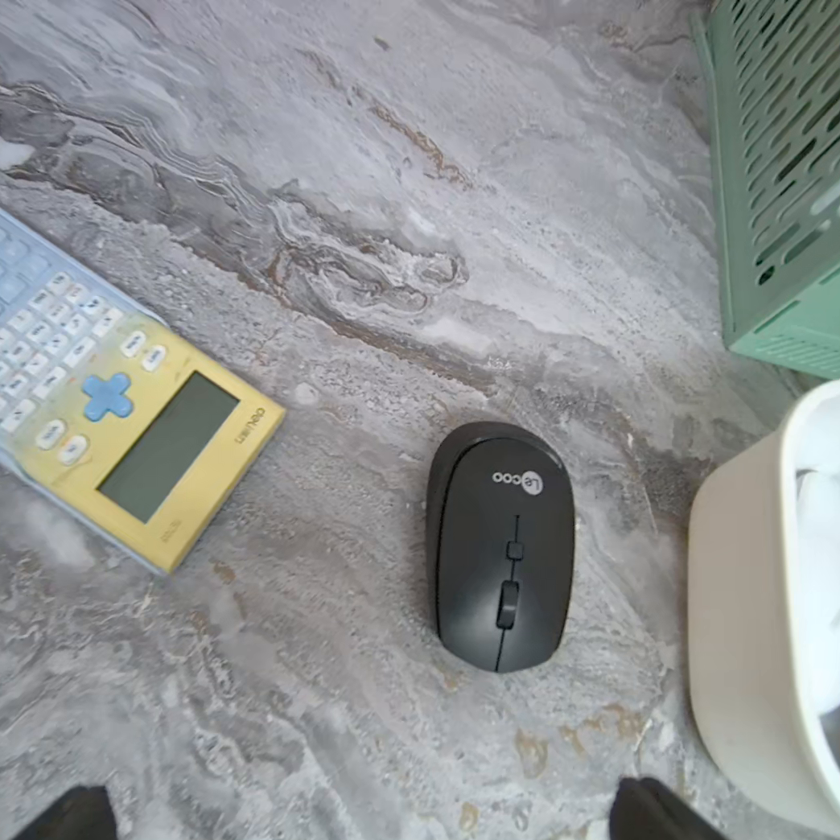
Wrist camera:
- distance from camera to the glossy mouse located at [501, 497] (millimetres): 209
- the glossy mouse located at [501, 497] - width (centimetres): 5.7
